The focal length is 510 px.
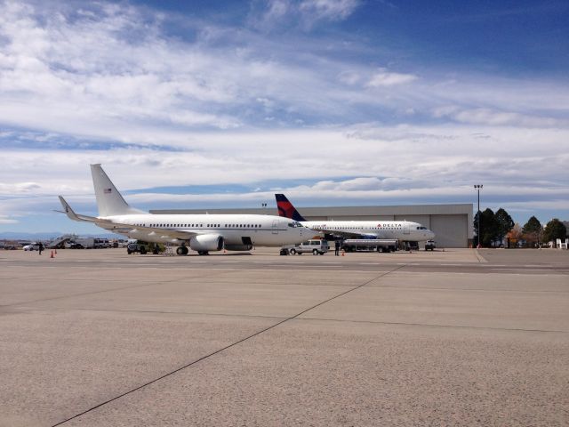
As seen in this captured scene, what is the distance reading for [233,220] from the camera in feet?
166

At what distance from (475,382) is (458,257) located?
40.0 meters

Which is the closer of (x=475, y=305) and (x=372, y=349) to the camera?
(x=372, y=349)

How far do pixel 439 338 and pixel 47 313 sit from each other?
8.42 meters

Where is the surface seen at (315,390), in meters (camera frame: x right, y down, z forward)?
(0.35, 2.01, 5.84)

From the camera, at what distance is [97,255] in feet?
169

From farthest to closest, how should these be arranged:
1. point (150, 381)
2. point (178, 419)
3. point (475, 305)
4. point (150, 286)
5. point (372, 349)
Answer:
1. point (150, 286)
2. point (475, 305)
3. point (372, 349)
4. point (150, 381)
5. point (178, 419)

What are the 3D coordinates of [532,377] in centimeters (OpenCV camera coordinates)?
(304, 201, 625)

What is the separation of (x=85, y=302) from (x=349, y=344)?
26.1ft

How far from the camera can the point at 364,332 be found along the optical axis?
30.3ft

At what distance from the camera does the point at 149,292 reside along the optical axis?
15.6 meters

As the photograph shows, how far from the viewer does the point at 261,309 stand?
12.1 meters

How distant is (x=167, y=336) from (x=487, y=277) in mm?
16244

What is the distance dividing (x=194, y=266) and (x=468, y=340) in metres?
22.5

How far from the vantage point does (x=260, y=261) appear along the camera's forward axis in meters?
34.0

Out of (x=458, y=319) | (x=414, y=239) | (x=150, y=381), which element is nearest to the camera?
(x=150, y=381)

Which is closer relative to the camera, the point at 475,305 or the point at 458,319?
the point at 458,319

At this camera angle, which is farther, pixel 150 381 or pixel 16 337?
pixel 16 337

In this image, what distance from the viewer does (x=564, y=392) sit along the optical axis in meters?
5.68

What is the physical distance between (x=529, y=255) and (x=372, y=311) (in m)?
45.6

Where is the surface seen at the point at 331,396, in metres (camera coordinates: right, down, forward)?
(0.51, 2.01, 5.61)

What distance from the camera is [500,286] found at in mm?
17266

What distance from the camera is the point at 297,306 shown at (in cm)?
1261
